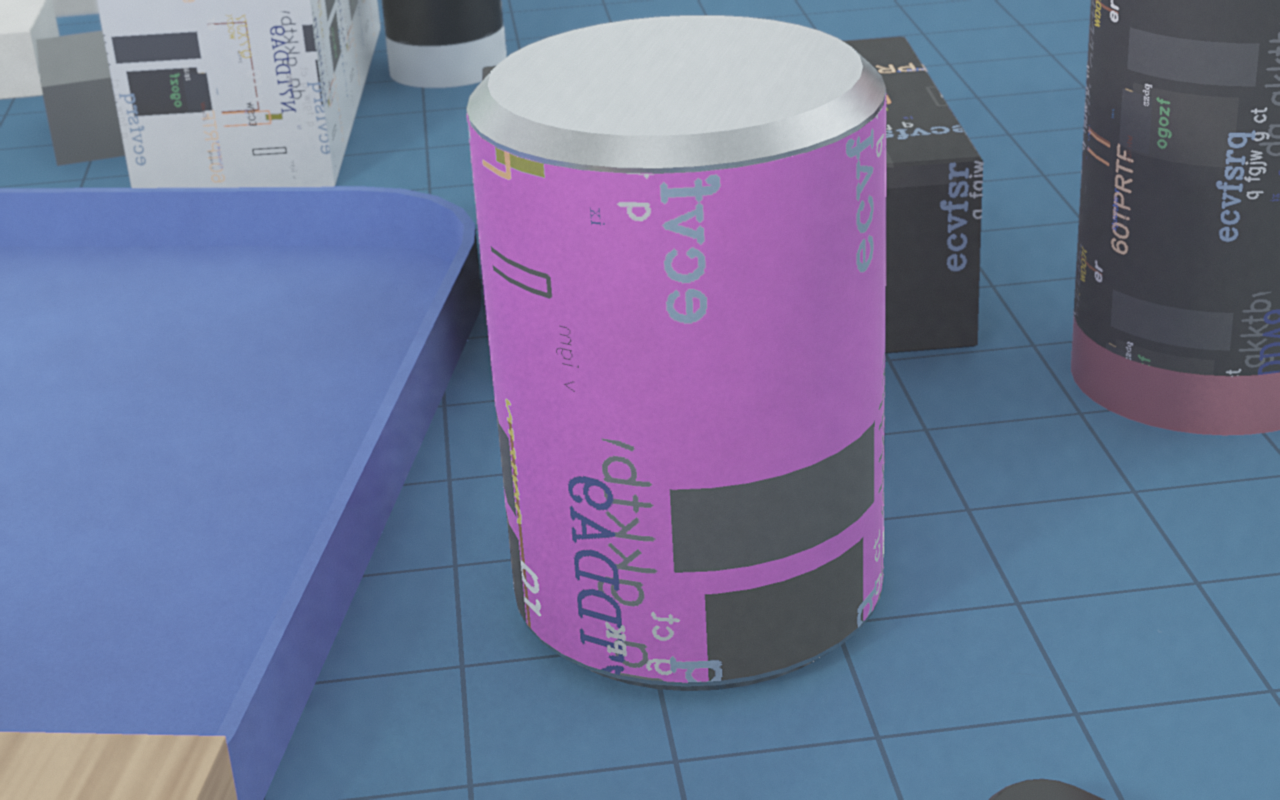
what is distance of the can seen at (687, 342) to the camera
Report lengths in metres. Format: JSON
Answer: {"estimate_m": 0.329}
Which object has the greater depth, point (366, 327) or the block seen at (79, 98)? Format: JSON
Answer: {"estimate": "block seen at (79, 98)"}
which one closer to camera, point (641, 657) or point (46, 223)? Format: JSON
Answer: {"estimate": "point (641, 657)"}
